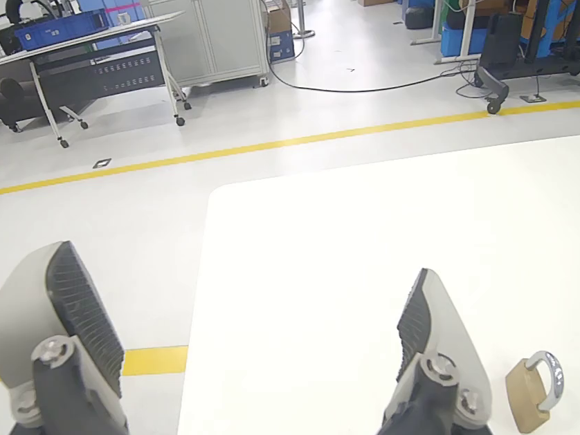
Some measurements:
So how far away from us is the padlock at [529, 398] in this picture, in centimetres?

23.6 cm

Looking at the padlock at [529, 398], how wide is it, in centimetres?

4.2 cm

